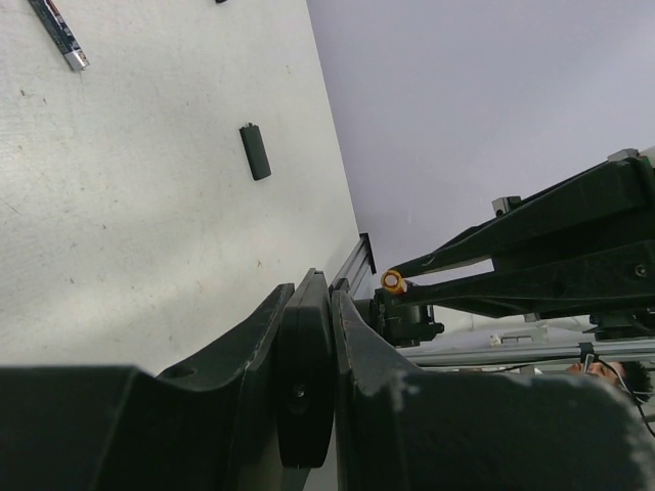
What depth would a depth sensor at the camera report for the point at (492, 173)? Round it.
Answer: about 0.74m
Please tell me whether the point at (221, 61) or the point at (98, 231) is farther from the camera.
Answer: the point at (221, 61)
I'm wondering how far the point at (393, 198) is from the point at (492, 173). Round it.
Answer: about 0.19m
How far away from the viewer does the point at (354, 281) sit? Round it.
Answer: about 0.73m
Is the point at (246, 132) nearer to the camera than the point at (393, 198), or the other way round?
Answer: the point at (246, 132)
